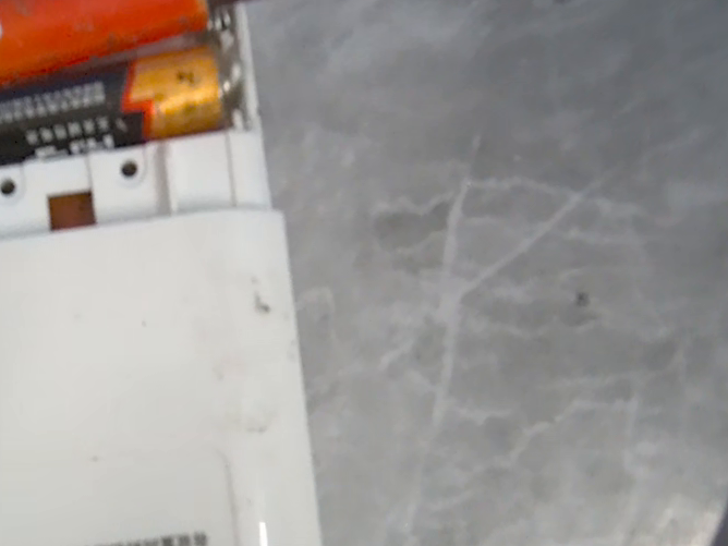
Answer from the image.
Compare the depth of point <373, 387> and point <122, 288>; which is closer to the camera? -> Point <122, 288>.
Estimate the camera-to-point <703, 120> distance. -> Around 12.3 centimeters.
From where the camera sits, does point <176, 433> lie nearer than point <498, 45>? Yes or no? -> Yes.
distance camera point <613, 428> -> Around 11.2 centimeters.
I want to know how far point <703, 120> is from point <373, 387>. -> Around 5.6 centimeters.
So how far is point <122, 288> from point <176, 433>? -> Around 1.8 centimeters.
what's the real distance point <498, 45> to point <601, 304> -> Around 3.7 centimeters.
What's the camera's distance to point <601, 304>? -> Around 11.5 centimeters.
